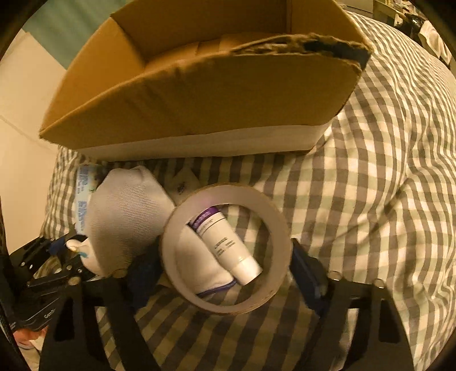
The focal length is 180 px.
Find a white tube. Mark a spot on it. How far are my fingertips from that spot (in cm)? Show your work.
Where the fingertips would meet: at (229, 236), depth ≈ 12.9 cm
White tube: at (228, 245), depth ≈ 12.0 cm
Forward = object depth - fingertip depth = 12.0 - 12.9 = -0.9 cm
Right of the fingertips ≈ -0.1 cm
Down from the fingertips ≈ 0.4 cm
Straight-line distance = √(forward² + right² + down²) = √((-0.9)² + (-0.1)² + 0.4²) = 1.0 cm
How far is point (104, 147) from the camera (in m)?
0.110
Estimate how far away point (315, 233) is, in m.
0.109
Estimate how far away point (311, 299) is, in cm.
6.4
